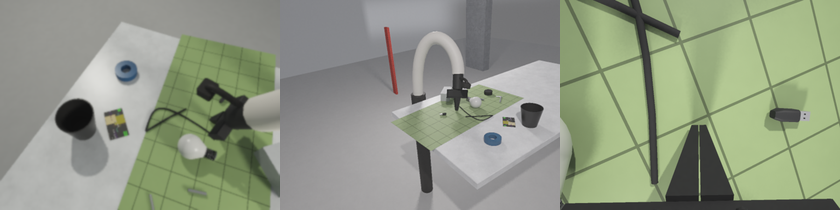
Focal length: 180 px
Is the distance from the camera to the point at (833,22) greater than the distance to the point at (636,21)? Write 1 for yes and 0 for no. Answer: 1
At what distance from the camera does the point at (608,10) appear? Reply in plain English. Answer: Along the camera's viewing axis, the point at (608,10) is 12.1 cm out.
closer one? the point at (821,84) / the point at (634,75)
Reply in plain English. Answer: When the point at (821,84) and the point at (634,75) are compared by distance to the camera, the closer is the point at (634,75).
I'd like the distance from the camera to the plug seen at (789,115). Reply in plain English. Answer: The plug seen at (789,115) sits 14.6 cm from the camera.
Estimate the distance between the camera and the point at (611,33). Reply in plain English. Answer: From where the picture was taken, the point at (611,33) is about 12.3 cm away.
